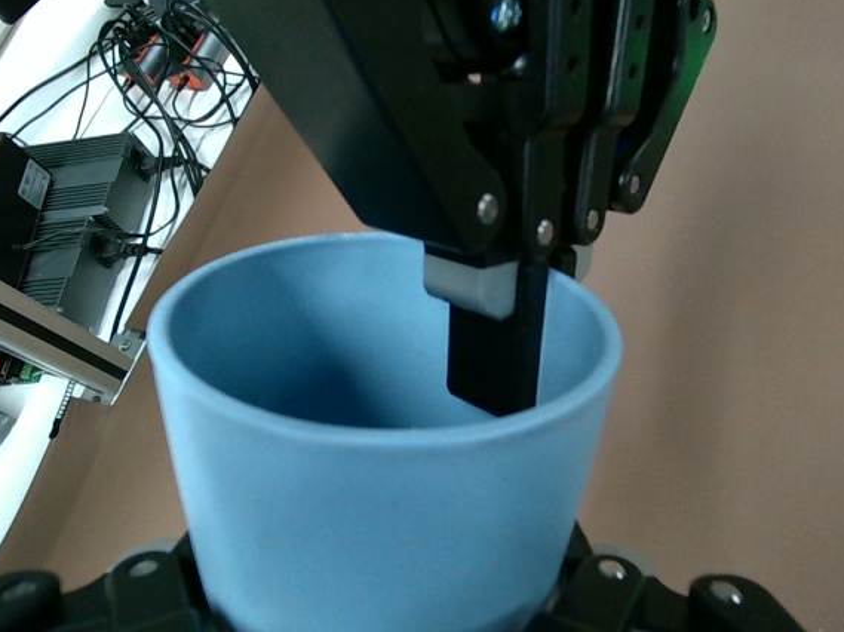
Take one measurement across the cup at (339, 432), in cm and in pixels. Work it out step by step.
Physical size: about 6.9 cm
Edges: (166, 432), (599, 432)
Size in pixels = 599 - 166 = 433 px
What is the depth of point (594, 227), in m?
0.128
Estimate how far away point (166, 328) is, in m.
0.091
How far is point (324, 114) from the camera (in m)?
0.096
